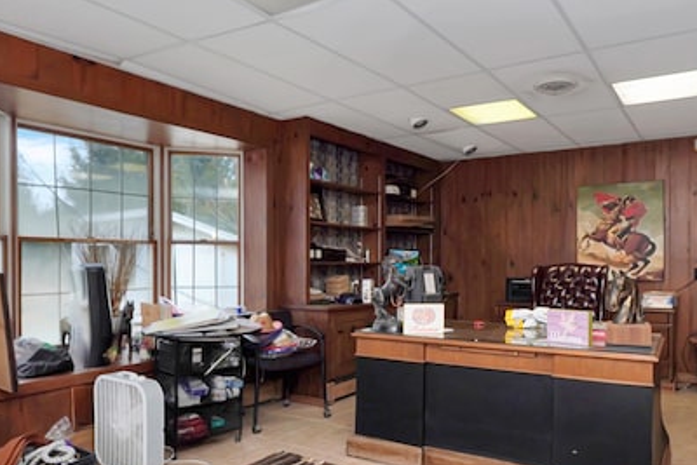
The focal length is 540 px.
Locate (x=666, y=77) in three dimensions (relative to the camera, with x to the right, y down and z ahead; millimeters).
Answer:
(2239, -1090, 3596)

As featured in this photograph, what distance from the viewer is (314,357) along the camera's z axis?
4547 millimetres

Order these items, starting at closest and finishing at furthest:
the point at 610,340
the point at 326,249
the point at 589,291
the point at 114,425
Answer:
the point at 610,340 < the point at 114,425 < the point at 589,291 < the point at 326,249

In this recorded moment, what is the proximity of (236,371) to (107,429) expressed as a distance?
93 cm

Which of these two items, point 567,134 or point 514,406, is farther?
point 567,134

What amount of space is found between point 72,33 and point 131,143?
1.50 m

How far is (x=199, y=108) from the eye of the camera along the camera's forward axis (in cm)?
444

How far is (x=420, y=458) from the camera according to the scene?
3193 mm

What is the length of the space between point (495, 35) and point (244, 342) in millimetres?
2848

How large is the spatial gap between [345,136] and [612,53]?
2.79m

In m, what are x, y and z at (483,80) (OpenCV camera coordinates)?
(0.98, -1.09, 3.82)

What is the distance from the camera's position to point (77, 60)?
12.1 feet

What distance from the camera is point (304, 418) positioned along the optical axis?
438cm

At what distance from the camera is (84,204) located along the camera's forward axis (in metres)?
4.46

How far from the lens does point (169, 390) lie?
3736mm

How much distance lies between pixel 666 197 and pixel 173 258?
16.2 ft

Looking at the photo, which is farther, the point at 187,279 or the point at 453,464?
the point at 187,279

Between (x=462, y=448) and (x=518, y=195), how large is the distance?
13.2 feet

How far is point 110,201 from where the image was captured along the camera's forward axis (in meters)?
4.61

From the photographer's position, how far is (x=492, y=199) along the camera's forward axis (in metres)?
6.64

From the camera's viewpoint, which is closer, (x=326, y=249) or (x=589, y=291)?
(x=589, y=291)

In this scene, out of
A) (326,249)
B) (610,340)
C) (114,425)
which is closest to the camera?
(610,340)

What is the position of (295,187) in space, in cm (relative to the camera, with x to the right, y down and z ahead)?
(-46, -41, 502)
